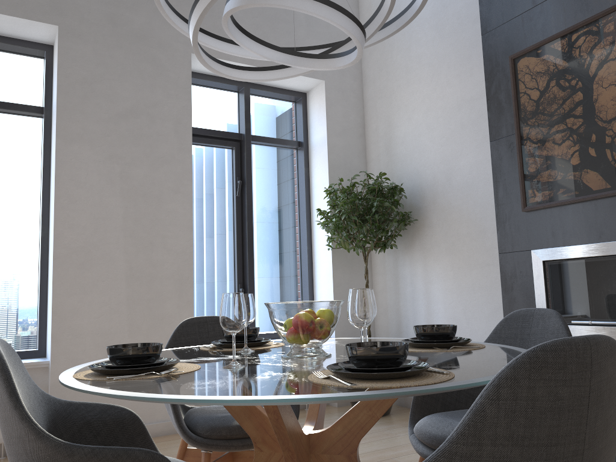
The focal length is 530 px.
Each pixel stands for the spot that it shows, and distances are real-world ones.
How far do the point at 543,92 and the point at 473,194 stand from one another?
1.04 m

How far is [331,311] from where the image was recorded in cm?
174

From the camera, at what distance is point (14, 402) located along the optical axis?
125 centimetres

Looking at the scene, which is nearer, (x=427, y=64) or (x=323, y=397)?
(x=323, y=397)

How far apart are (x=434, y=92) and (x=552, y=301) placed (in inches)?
81.9

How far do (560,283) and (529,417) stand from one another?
2.45m

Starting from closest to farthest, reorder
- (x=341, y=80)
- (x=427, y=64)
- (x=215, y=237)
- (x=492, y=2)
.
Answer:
(x=492, y=2), (x=427, y=64), (x=215, y=237), (x=341, y=80)

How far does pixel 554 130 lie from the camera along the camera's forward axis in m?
3.08

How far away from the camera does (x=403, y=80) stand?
187 inches

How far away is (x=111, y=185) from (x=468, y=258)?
107 inches

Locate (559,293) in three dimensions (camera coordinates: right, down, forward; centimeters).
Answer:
(144, 36, 305)

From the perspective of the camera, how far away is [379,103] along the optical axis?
5.05 metres

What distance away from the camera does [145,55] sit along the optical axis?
13.8ft

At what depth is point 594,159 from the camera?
287cm

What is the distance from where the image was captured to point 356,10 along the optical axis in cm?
537

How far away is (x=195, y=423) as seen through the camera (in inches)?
87.0

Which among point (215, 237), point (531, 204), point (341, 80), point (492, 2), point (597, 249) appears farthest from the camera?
point (341, 80)

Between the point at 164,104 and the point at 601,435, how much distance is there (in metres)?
3.94

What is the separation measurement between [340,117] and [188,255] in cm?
202

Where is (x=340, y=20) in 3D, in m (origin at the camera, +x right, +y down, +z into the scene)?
(0.11, -0.69, 1.74)

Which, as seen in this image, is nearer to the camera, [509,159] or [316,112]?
[509,159]

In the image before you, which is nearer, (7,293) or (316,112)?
(7,293)

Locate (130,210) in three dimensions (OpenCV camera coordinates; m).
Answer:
(-1.33, -0.16, 4.00)
